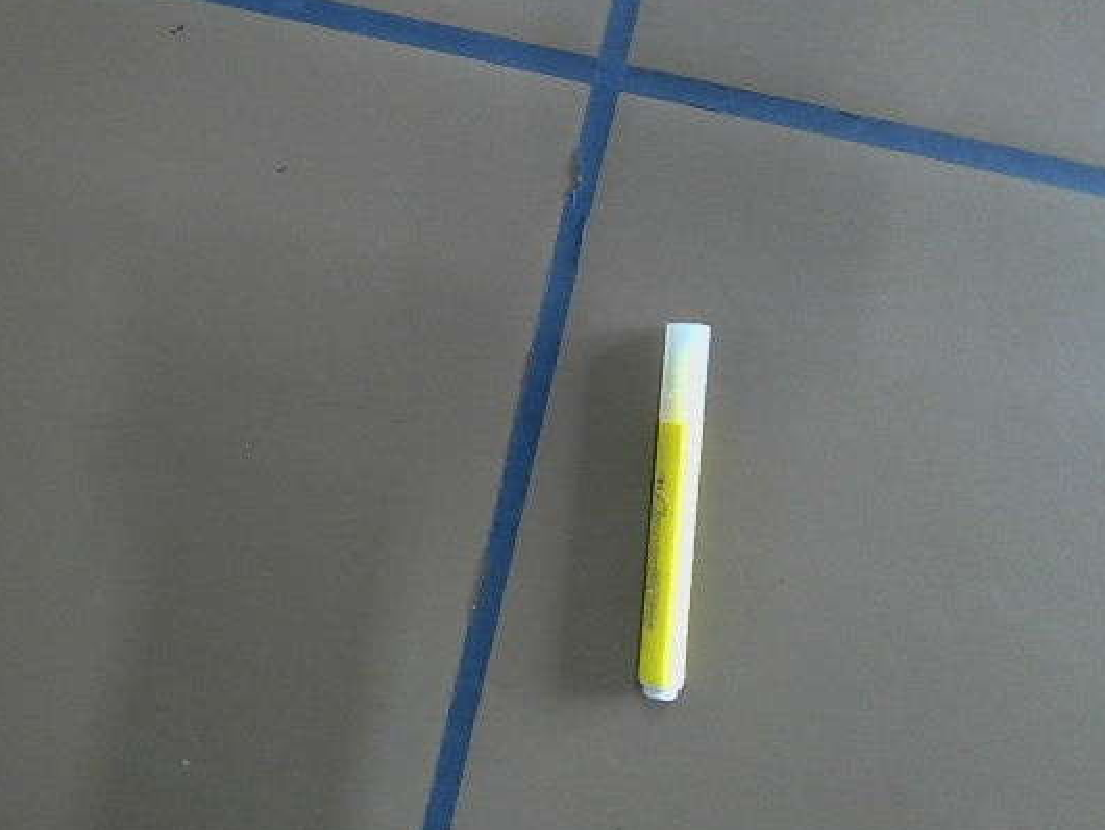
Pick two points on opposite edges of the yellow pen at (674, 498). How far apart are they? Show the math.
Physical span: about 13.4 cm
Endpoints: (659, 699), (688, 323)
Span in the image = sqrt((688 - 659)^2 + (699 - 323)^2) = 377 px
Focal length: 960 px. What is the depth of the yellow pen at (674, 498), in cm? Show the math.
Distance from the camera = focal length * physical span / span in the image = 960 * 13.4 / 377 = 34.1 cm
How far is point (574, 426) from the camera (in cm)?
35.5
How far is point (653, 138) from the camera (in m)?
0.36
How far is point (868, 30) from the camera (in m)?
0.36
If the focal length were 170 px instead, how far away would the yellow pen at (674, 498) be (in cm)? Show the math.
Distance from the camera = focal length * physical span / span in the image = 170 * 13.4 / 377 = 6.0 cm
